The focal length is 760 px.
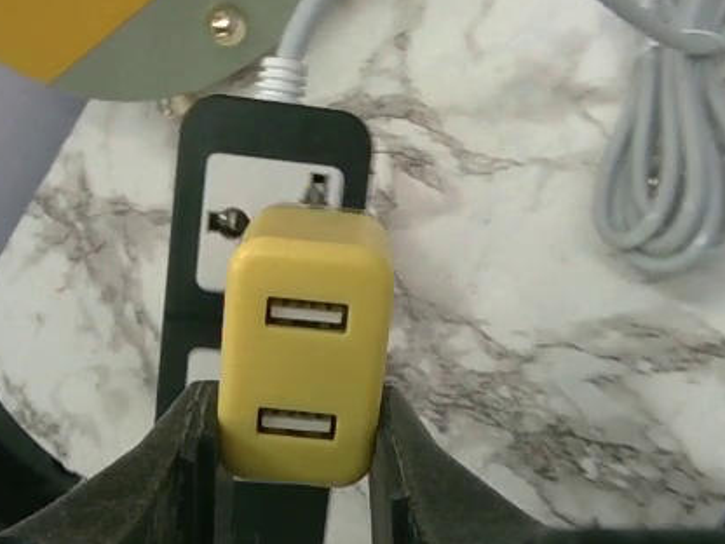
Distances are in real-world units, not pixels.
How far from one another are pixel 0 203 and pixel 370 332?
0.570m

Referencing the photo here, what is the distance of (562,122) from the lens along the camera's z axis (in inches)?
14.58

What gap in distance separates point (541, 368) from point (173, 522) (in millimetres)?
261

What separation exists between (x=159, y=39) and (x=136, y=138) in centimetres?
12.0

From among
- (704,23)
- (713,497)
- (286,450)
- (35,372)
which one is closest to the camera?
(286,450)

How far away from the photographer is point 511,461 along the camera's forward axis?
0.329 metres

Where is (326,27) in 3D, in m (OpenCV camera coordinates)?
(-0.023, -0.151, 0.473)

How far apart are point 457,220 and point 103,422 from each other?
0.254 metres

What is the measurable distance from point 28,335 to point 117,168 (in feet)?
0.446

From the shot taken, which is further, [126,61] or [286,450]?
[126,61]

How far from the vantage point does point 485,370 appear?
349 millimetres

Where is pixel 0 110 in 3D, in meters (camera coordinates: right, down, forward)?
(-0.279, -0.124, 0.573)

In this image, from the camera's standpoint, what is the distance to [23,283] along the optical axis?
0.552 m

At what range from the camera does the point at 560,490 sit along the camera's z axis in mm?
315

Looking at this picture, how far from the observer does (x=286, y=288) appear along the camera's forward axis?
0.113 metres

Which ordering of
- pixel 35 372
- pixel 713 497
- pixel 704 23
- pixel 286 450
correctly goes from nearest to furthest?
1. pixel 286 450
2. pixel 713 497
3. pixel 704 23
4. pixel 35 372

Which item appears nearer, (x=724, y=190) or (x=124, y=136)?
(x=724, y=190)

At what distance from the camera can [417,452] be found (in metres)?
0.104

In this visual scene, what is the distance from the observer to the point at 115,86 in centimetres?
45.2

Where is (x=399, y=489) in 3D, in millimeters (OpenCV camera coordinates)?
(5, 28, 95)

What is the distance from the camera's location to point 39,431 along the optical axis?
0.490 m

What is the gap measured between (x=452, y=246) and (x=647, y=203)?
92mm

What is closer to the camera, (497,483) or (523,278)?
(497,483)
